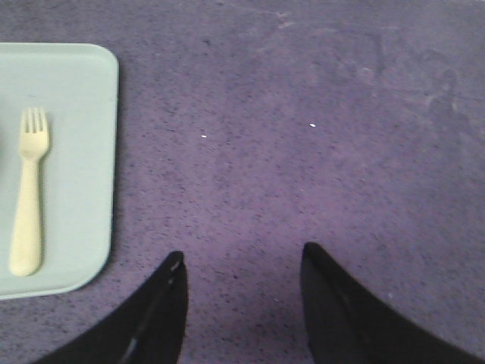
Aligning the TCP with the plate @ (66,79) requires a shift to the left.
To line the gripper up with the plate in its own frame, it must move 2.5 cm up.
